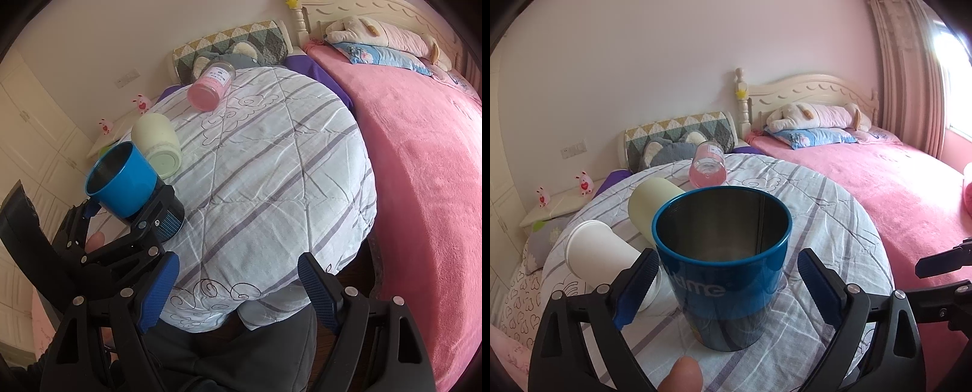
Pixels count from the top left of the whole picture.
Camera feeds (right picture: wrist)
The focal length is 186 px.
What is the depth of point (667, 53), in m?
0.918
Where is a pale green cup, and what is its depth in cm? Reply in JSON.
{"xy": [654, 202], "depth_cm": 19.3}
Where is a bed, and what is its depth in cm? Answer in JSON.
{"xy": [881, 181], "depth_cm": 59.9}
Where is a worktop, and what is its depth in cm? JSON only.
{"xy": [836, 211], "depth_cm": 24.1}
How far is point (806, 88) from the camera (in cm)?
122.4
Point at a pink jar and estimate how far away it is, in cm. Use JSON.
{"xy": [708, 166], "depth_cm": 31.7}
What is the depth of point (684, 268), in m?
0.063
